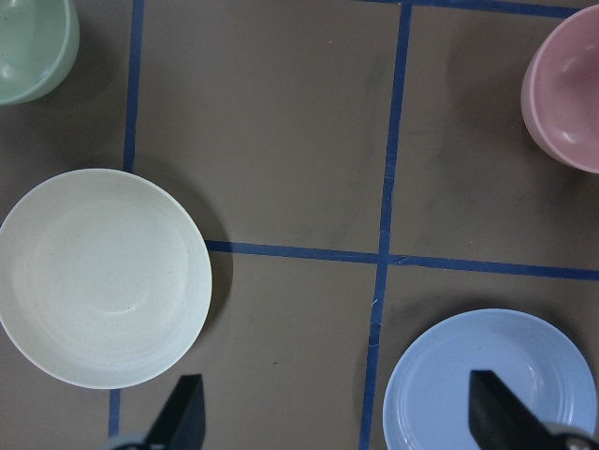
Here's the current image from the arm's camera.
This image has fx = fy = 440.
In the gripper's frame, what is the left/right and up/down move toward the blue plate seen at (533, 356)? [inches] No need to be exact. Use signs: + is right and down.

[8, 4]

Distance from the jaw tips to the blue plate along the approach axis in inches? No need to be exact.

10

